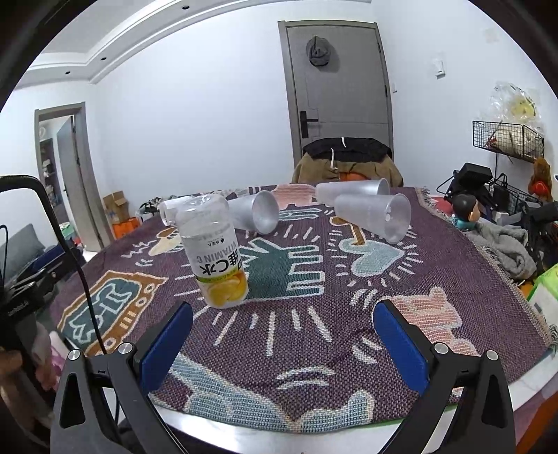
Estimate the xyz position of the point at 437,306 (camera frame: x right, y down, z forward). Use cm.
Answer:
(18.5, 7.9, 19.8)

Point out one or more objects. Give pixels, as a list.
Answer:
- wire rack (506, 140)

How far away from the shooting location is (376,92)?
54.10 inches

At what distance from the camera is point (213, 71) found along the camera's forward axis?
55.79 inches

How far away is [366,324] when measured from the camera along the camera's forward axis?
201 millimetres

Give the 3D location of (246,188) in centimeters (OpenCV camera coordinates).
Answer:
(-11.0, -15.7, 63.8)

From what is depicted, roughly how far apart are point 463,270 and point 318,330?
0.797 feet

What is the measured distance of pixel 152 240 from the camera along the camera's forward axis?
18.32 inches

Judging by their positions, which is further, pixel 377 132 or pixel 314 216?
pixel 377 132

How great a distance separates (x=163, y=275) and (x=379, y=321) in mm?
343

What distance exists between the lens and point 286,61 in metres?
1.34

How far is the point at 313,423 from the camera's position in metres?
0.12

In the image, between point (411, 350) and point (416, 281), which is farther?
point (416, 281)

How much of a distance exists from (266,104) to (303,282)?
5.758ft

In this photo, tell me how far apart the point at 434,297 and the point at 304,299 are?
165 mm

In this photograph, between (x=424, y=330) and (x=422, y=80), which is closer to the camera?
(x=424, y=330)

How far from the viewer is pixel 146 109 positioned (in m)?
1.59

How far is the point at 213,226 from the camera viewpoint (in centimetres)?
20.6
